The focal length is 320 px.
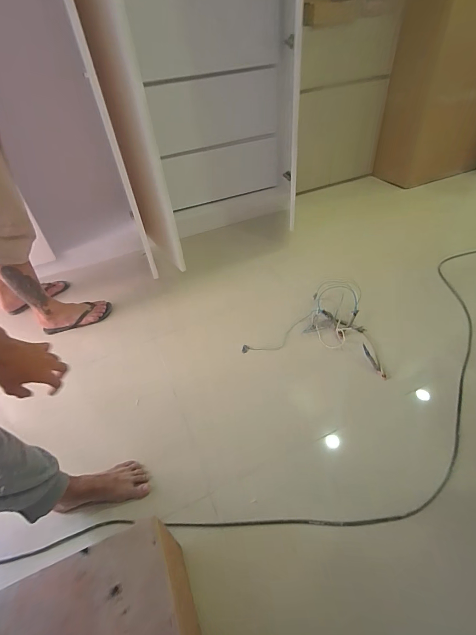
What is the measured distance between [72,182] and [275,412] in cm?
113.7

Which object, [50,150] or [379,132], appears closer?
[50,150]

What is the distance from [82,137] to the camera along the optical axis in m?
1.125

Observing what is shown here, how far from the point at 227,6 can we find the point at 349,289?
1273mm

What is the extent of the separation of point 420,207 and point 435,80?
2.468 ft

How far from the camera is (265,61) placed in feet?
4.779

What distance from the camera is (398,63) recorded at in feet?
5.710

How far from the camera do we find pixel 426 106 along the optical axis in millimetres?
1838

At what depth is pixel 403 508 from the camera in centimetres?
70.2

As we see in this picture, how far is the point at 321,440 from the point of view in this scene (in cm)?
88.5

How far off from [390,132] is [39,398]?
237.8 centimetres

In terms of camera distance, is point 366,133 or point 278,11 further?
point 366,133

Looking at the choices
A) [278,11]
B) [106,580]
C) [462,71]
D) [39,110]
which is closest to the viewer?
[106,580]

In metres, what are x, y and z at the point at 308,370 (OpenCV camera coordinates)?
(0.230, 0.173, 1.032)

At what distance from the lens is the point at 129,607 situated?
457mm

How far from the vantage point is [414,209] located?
1.641 metres

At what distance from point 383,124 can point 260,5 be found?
107.1 cm

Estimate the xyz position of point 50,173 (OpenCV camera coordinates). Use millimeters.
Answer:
(-693, -533, 1164)

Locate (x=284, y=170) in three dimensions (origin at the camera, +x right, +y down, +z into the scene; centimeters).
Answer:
(25.9, -82.3, 176.4)

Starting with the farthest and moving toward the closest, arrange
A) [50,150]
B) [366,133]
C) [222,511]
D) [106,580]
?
[366,133] → [50,150] → [222,511] → [106,580]

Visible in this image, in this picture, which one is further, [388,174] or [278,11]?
[388,174]

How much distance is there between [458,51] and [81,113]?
187.9 cm

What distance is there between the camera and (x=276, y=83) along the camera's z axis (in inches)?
59.91
